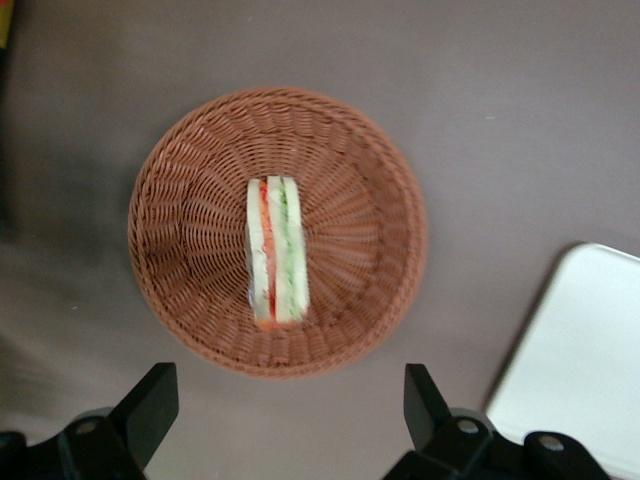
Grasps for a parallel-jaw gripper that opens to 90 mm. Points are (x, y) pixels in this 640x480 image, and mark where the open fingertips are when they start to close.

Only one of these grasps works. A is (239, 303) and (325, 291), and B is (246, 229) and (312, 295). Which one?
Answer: A

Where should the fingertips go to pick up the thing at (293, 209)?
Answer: [[234, 272], [325, 252]]

